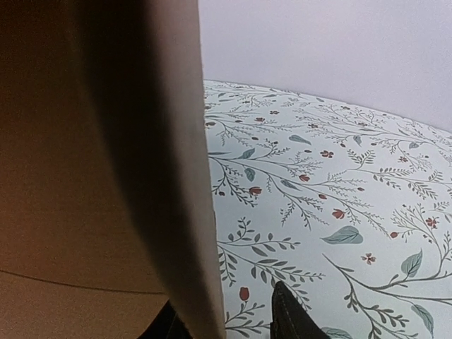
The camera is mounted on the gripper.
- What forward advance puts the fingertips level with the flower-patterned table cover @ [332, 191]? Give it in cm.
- It's 12.0 centimetres.
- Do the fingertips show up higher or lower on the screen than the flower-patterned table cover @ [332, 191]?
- In the picture, the fingertips appear lower than the flower-patterned table cover @ [332, 191].
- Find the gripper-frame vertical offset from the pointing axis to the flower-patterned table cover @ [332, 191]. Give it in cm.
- Shift 2.1 centimetres down.
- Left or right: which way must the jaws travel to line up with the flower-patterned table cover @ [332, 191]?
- I'd say right.
